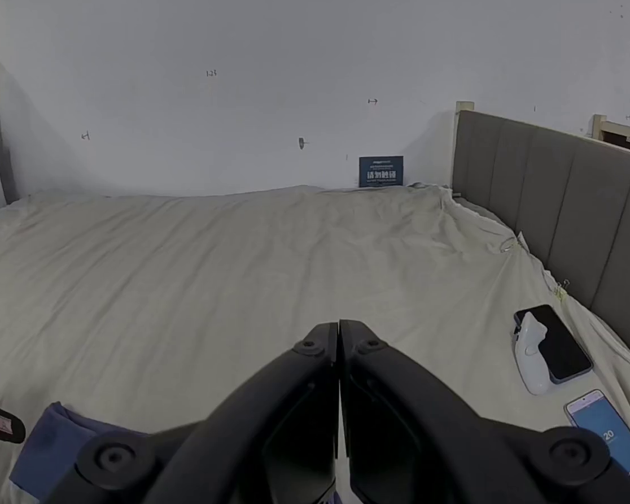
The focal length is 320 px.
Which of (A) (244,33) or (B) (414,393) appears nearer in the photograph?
(B) (414,393)

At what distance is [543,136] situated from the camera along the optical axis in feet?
1.787

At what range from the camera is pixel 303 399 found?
0.077 m

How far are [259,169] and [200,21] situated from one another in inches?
24.45

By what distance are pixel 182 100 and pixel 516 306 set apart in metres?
1.244

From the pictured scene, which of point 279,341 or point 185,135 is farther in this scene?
point 185,135

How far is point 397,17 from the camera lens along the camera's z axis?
35.96 inches

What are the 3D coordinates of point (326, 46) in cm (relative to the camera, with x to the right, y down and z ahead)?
(3.0, -72.4, 97.8)

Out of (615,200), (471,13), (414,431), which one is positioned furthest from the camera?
(471,13)

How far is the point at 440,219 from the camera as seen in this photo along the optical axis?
0.846 metres

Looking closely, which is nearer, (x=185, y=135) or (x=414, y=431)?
(x=414, y=431)

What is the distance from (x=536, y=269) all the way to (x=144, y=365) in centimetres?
73.6

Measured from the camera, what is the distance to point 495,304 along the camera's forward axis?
0.522m

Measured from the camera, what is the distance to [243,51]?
3.238ft

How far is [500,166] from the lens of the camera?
74.4cm

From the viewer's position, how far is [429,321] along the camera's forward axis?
520 millimetres

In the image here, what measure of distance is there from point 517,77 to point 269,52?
3.325 ft

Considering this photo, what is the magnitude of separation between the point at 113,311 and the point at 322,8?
112.1 cm

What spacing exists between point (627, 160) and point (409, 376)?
0.549 m

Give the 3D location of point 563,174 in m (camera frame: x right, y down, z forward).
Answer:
(0.489, -0.130, 0.491)

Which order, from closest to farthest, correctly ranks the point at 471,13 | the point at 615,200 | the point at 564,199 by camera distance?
the point at 615,200 → the point at 564,199 → the point at 471,13

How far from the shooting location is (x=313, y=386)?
8.1cm

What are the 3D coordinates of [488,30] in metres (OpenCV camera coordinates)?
(0.673, -0.837, 0.908)
